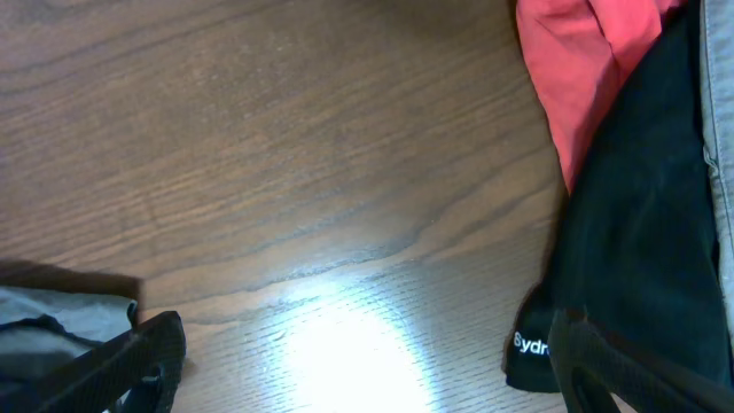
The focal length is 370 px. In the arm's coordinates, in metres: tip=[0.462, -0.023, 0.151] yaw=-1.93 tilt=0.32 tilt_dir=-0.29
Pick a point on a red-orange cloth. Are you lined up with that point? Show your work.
Red-orange cloth: pixel (587, 38)
Where the gripper would land: (370, 231)
Gap right in the image ≈ 0.131 m
Gap up in the image ≈ 0.122 m
Image right, in the arm's axes = (cos(yaw), sin(yaw)) = (cos(-1.93), sin(-1.93)) = (-0.352, -0.936)
Image up, in the arm's axes = (-sin(yaw), cos(yaw)) = (0.936, -0.352)
Move = gap right × image right + gap up × image up = 0.131 × (-0.352, -0.936) + 0.122 × (0.936, -0.352) = (0.068, -0.166) m
New position = tip + move = (0.462, -0.023) + (0.068, -0.166) = (0.530, -0.189) m
Length of the move = √(0.068² + (-0.166)²) = 0.179 m
Lined up (within 0.02 m)? 0.179 ≥ 0.02, so no
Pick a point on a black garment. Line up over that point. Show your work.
Black garment: pixel (631, 274)
Where the gripper would land: (370, 231)
Gap right in the image ≈ 0.165 m
Gap up in the image ≈ -0.024 m
Image right, in the arm's axes = (cos(yaw), sin(yaw)) = (cos(-1.93), sin(-1.93)) = (-0.352, -0.936)
Image up, in the arm's axes = (-sin(yaw), cos(yaw)) = (0.936, -0.352)
Move = gap right × image right + gap up × image up = 0.165 × (-0.352, -0.936) + (-0.024) × (0.936, -0.352) = (-0.081, -0.146) m
New position = tip + move = (0.462, -0.023) + (-0.081, -0.146) = (0.381, -0.169) m
Length of the move = √((-0.081)² + (-0.146)²) = 0.167 m
Lined up to begin with (within 0.02 m)? 0.167 ≥ 0.02, so no
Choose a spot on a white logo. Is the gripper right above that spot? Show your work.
White logo: pixel (536, 345)
Where the gripper would land: (370, 231)
Gap right in the image ≈ 0.112 m
Gap up in the image ≈ -0.076 m
Image right, in the arm's axes = (cos(yaw), sin(yaw)) = (cos(-1.93), sin(-1.93)) = (-0.352, -0.936)
Image up, in the arm's axes = (-sin(yaw), cos(yaw)) = (0.936, -0.352)
Move = gap right × image right + gap up × image up = 0.112 × (-0.352, -0.936) + (-0.076) × (0.936, -0.352) = (-0.111, -0.078) m
New position = tip + move = (0.462, -0.023) + (-0.111, -0.078) = (0.351, -0.101) m
Length of the move = √((-0.111)² + (-0.078)²) = 0.136 m
Lined up (within 0.02 m)? 0.136 ≥ 0.02, so no
